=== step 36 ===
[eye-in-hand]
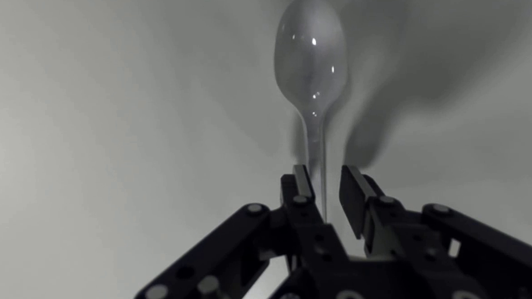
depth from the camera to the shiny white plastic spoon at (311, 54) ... 15 cm
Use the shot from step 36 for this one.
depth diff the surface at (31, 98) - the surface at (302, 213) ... 7 cm
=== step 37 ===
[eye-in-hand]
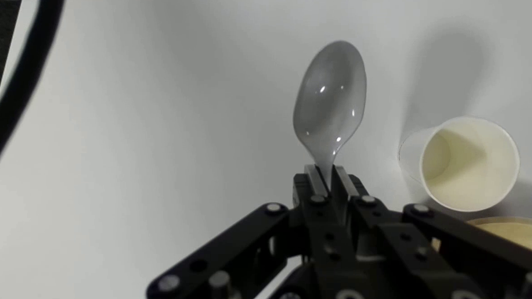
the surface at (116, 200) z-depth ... 37 cm
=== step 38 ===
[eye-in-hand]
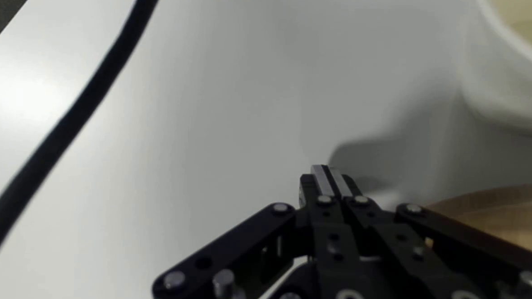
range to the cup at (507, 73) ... 15 cm
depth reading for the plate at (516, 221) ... 14 cm
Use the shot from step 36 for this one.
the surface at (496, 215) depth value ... 17 cm
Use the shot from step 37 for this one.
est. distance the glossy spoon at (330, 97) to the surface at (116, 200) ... 31 cm
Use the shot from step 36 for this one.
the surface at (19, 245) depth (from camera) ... 22 cm
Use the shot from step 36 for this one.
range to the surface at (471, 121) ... 16 cm
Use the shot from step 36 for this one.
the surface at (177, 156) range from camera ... 18 cm
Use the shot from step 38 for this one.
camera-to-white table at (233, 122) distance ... 20 cm
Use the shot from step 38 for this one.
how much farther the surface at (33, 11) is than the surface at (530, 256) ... 22 cm
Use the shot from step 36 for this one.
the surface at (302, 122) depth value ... 17 cm
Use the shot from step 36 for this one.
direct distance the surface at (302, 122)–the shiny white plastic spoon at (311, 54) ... 4 cm
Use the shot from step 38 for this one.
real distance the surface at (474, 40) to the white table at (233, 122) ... 14 cm
